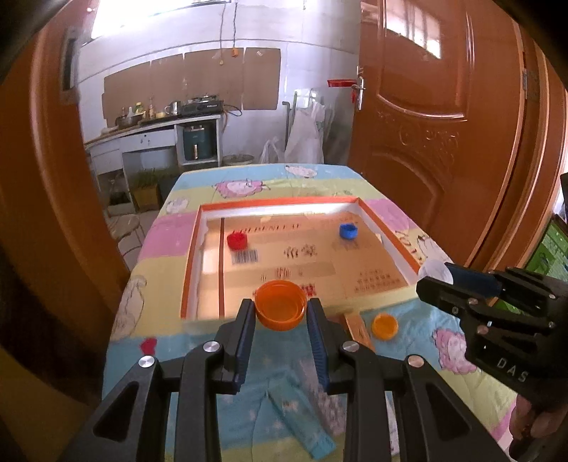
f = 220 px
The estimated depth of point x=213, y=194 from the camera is 45.9 centimetres.
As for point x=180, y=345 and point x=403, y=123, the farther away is point x=403, y=123.
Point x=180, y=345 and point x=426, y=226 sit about 77.7 centimetres from each other.
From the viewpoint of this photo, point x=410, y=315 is 22.9 centimetres away.
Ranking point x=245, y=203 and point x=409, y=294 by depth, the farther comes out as point x=245, y=203.
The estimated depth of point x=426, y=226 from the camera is 63.9 centimetres.
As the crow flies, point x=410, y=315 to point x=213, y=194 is 44.0 centimetres.
